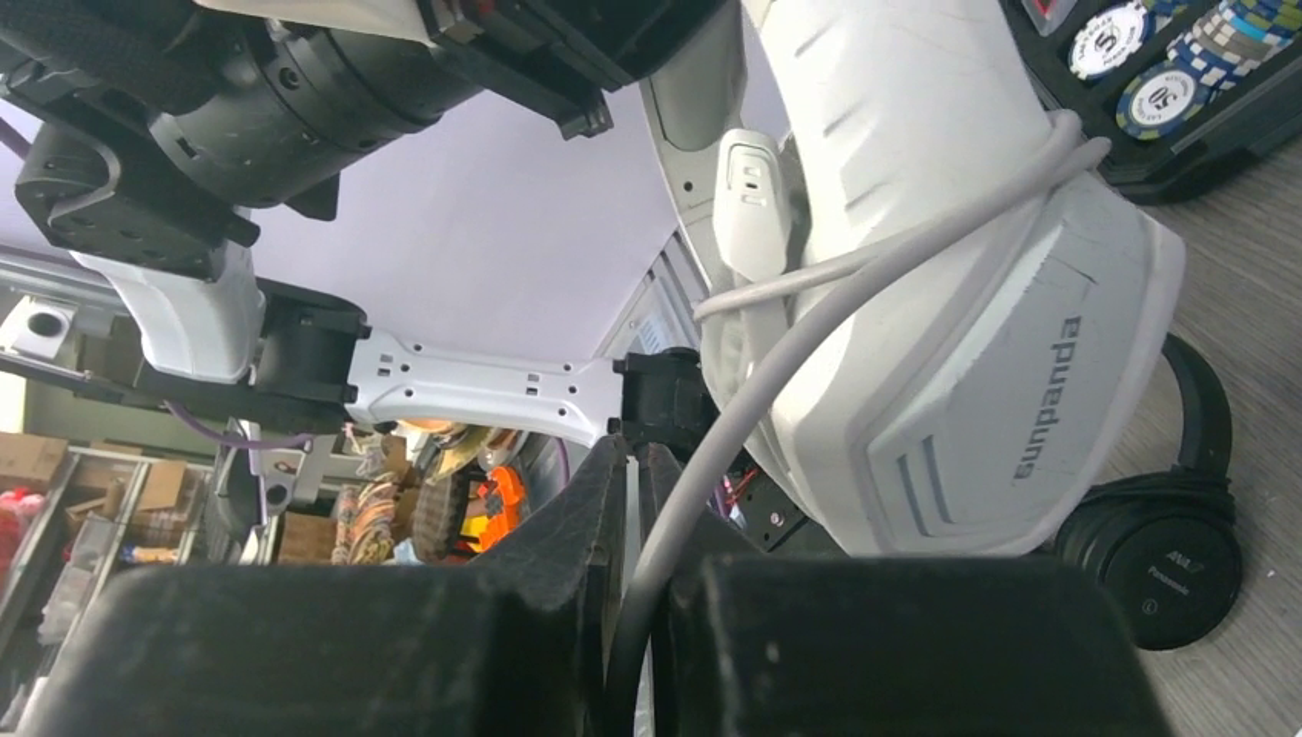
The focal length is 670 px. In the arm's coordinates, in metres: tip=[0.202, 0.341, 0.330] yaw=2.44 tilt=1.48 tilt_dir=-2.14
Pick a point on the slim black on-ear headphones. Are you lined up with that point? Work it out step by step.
Slim black on-ear headphones: at (1146, 533)
Where the gripper would land, going straight down: (1156, 604)
Gap right in the picture ≈ 0.012 m
Gap up in the picture ≈ 0.025 m
Picture right, in the arm's axes = (cos(yaw), sin(yaw)) = (cos(2.44), sin(2.44)) = (-0.764, 0.645)
Picture up, in the arm's axes = (-sin(yaw), cos(yaw)) = (-0.645, -0.764)
Move = gap right × picture right + gap up × picture up = 0.012 × (-0.764, 0.645) + 0.025 × (-0.645, -0.764) = (-0.025, -0.011) m
New position = tip + move = (0.202, 0.341) + (-0.025, -0.011) = (0.177, 0.330) m
Length of the move = √((-0.025)² + (-0.011)²) = 0.027 m
Lined up (within 0.02 m)? 0.027 ≥ 0.02, so no
